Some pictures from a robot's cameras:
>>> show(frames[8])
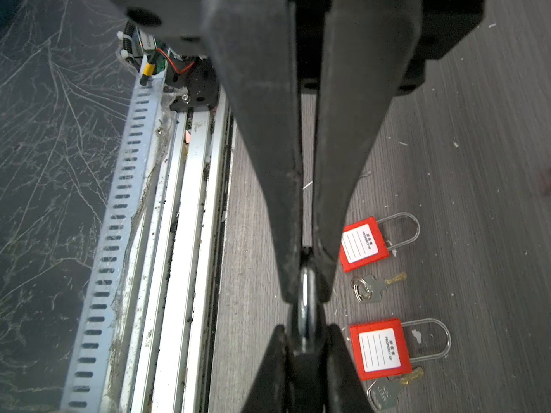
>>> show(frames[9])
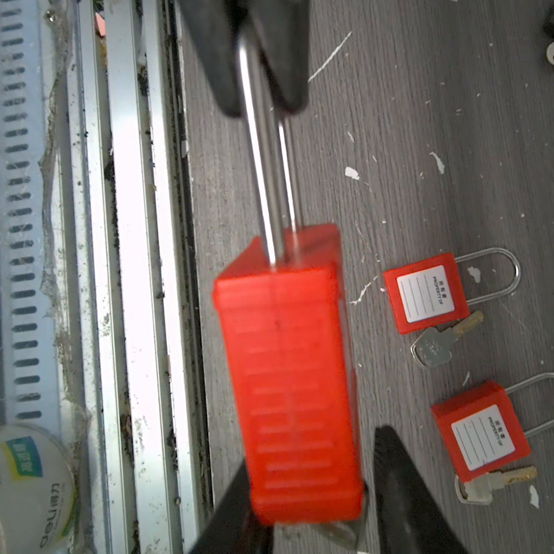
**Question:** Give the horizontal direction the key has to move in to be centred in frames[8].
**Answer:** left

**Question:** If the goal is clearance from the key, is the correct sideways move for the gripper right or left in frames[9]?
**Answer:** left

